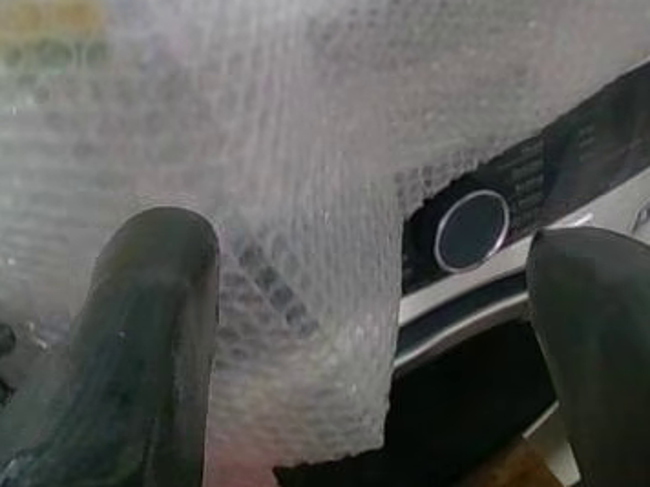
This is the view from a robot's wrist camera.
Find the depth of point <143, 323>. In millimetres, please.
I'd estimate 71 millimetres.
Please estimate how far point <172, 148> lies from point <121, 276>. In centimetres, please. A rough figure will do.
Roughly 10 centimetres.
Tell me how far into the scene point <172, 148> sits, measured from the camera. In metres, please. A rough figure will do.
Maybe 0.17 metres.
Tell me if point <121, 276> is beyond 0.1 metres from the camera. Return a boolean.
False
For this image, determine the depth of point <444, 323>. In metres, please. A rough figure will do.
The depth is 0.47 metres.
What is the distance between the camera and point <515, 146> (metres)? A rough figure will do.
Approximately 0.40 metres.
